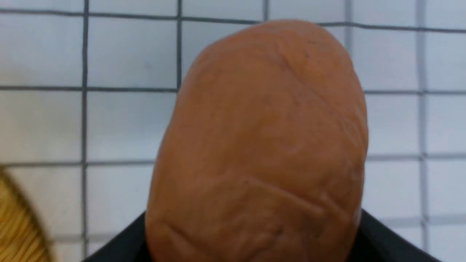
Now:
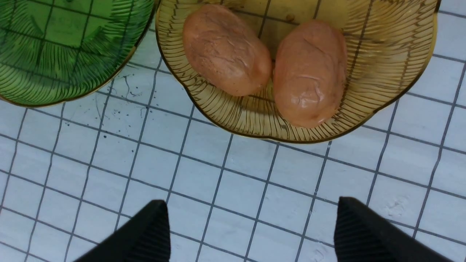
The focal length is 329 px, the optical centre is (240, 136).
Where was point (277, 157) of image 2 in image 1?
out of view
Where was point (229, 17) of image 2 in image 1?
out of view
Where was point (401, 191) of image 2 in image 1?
out of view
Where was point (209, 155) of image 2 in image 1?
out of view
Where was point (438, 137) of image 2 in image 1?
out of view
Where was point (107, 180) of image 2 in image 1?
out of view
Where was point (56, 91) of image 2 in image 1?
out of view
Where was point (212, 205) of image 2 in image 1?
out of view
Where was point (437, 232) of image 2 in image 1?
out of view
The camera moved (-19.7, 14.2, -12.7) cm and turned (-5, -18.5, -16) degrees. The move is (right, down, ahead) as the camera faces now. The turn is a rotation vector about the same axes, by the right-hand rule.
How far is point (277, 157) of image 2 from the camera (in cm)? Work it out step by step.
Match in image 1: out of view, so can't triangulate
Depth by eye ≈ 33.4 cm
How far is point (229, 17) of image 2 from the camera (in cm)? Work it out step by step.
Match in image 1: out of view, so can't triangulate
Depth by eye ≈ 29.2 cm
